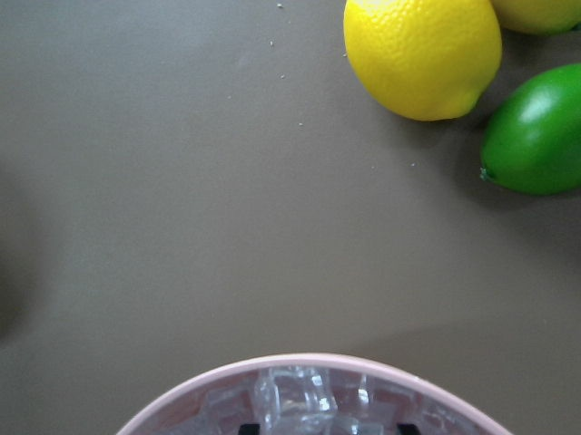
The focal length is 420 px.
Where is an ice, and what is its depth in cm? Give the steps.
Location: (295, 403)
Edges: (253, 400), (334, 400)
Size in pixels = 334 − 253 = 81 px
Physical size ≈ 3.3 cm
Depth = focal length × physical size ÷ size in pixels = 420 × 3.3 ÷ 81 = 17.1 cm
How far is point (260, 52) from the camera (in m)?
0.265
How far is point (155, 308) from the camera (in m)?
0.262
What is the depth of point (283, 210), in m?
0.252
